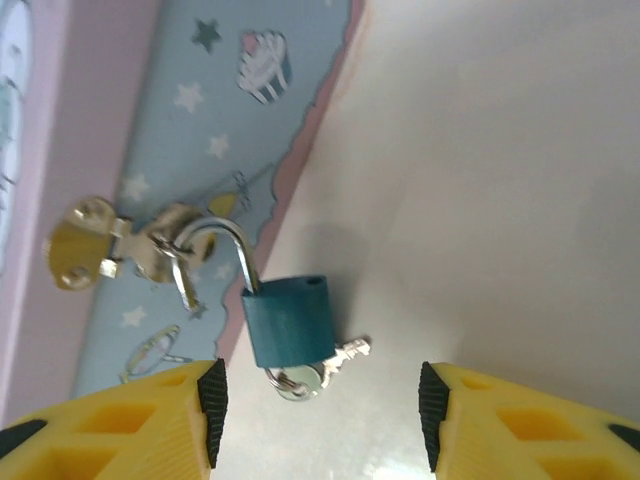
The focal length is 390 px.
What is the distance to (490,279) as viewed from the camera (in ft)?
0.31

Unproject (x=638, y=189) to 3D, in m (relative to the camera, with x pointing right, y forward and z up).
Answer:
(0.063, 0.076, 0.010)

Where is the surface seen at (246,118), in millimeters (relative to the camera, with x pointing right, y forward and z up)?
(-18, 101, 31)

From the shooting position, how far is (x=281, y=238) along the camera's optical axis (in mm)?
135

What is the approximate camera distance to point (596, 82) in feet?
0.26

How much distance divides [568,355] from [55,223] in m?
0.11

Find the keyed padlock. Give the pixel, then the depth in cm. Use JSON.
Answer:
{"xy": [288, 322], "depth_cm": 10.7}

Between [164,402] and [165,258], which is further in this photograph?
[165,258]

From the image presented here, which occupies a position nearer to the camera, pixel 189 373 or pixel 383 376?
pixel 189 373

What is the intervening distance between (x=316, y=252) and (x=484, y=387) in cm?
6.5

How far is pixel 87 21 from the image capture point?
66 millimetres

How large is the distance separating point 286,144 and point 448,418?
0.270ft

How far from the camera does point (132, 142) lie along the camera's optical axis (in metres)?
0.08

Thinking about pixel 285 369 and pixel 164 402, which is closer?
pixel 164 402

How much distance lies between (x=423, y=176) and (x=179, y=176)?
62 millimetres

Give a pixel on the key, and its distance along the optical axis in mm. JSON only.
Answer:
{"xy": [340, 355], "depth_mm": 120}

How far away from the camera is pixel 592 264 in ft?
0.27

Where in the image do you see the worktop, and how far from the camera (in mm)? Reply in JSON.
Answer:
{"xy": [500, 200], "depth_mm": 92}

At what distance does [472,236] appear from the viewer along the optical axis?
9.6 cm

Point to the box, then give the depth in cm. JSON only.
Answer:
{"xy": [190, 150], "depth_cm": 9.3}

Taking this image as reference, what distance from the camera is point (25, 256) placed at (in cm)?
7.8
